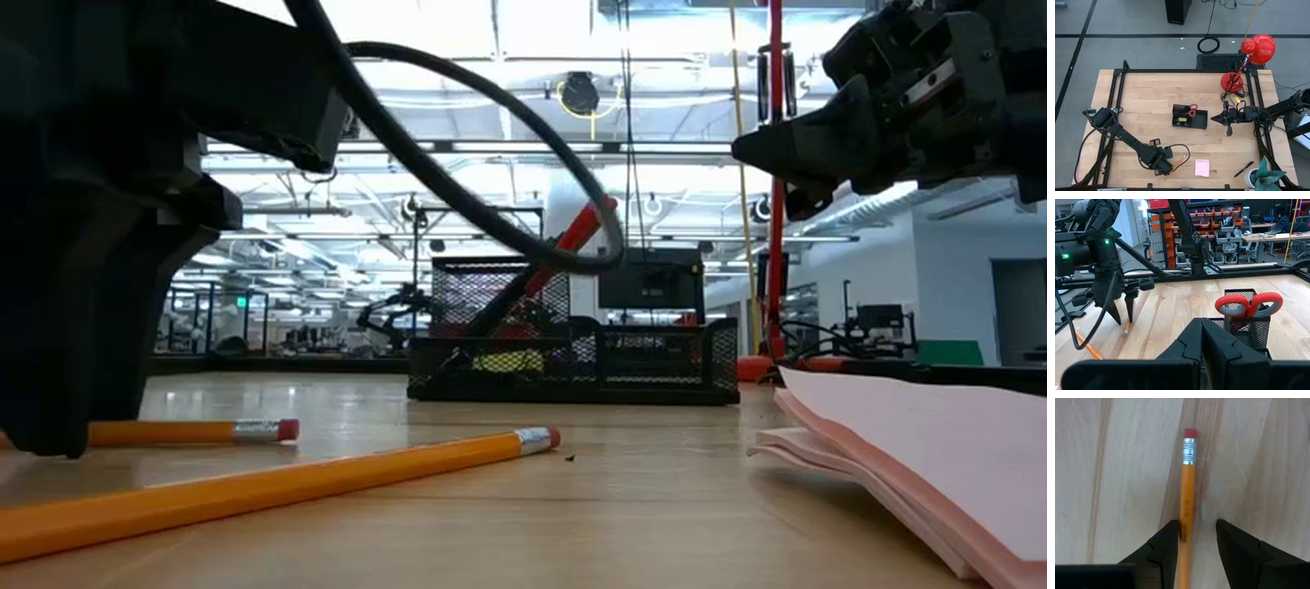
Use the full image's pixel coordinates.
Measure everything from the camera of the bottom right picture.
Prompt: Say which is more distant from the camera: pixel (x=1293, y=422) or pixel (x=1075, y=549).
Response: pixel (x=1075, y=549)

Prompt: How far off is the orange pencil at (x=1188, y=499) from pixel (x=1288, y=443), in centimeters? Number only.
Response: 6.2

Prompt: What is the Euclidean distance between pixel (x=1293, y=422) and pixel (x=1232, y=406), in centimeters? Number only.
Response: 3.3

